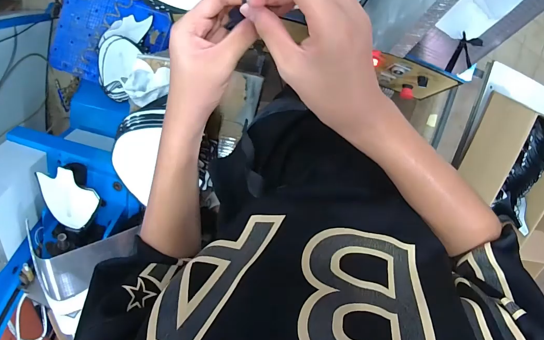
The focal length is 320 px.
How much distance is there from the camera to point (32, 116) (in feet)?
4.826

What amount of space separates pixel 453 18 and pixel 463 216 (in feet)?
0.998

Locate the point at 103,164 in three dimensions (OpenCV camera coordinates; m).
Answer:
(-0.610, -0.022, 1.034)

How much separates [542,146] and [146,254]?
1.114 m

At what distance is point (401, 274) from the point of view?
251 mm

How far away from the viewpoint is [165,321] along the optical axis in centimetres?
21.1

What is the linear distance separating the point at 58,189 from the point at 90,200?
10.5 centimetres

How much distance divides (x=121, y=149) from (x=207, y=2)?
446 mm

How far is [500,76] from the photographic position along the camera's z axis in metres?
0.812

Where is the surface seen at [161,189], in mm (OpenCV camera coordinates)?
(-121, 21, 333)

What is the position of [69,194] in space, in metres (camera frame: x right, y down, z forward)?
(-0.563, 0.063, 0.753)

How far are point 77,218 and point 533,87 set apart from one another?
60.90 inches

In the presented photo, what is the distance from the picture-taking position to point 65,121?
1.682 m

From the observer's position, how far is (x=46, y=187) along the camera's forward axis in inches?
29.26

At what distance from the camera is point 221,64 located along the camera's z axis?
26.4 centimetres

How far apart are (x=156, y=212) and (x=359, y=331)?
24.7 centimetres

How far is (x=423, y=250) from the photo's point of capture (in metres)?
0.276

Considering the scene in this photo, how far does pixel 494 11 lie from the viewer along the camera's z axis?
13.17 inches
